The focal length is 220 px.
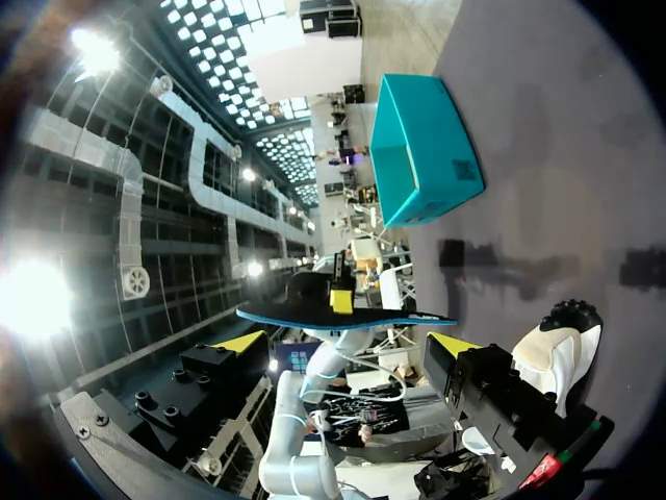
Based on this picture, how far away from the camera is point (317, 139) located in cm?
666.3

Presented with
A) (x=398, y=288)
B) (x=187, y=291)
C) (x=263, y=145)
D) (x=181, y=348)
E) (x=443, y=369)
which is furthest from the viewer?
(x=263, y=145)

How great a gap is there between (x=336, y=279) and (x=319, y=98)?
24.842 feet

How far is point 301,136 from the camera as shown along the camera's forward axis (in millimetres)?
6710

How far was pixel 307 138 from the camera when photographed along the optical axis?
675.8 cm

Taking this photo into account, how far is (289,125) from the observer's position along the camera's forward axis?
6428 mm

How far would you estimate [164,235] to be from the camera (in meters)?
3.684

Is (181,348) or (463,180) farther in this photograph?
(181,348)

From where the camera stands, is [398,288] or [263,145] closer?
[398,288]

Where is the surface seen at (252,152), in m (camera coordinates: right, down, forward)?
(-3.509, -3.824, 6.910)

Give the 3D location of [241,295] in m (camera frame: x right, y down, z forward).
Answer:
(-3.349, 1.239, 6.327)

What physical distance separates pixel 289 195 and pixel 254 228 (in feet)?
5.894

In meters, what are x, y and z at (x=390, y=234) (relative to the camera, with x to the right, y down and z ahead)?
(0.907, -0.448, 4.526)

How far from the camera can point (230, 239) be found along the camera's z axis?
586.4cm

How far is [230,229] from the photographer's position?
5866 millimetres

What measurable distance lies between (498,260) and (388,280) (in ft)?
5.056

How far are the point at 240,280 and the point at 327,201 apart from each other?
149.78 inches

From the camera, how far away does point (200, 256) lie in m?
4.877

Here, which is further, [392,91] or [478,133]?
[392,91]

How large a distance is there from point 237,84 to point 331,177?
4.342 metres

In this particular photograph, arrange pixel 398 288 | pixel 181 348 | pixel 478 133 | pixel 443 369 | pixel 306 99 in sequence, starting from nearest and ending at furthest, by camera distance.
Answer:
pixel 443 369 → pixel 478 133 → pixel 398 288 → pixel 181 348 → pixel 306 99

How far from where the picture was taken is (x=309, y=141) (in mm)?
6827

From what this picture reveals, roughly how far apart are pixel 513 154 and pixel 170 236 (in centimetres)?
567.7
